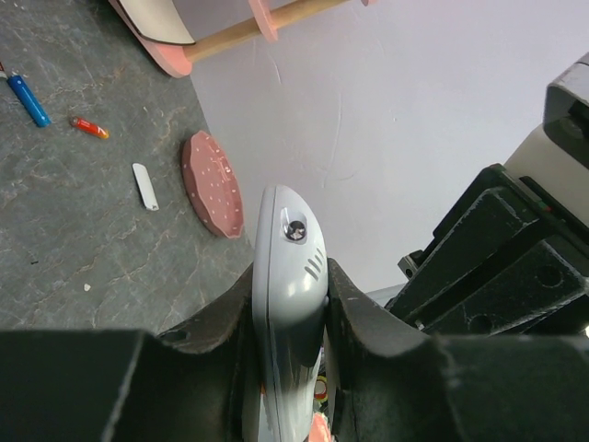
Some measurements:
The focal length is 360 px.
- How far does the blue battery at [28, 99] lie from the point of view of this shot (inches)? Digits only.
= 11.9
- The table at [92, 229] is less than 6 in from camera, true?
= No
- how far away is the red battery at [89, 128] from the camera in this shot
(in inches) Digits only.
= 14.4
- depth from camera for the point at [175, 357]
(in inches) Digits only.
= 1.7
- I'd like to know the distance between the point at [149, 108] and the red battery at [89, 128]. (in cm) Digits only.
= 16.4
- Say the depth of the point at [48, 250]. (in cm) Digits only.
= 28.9
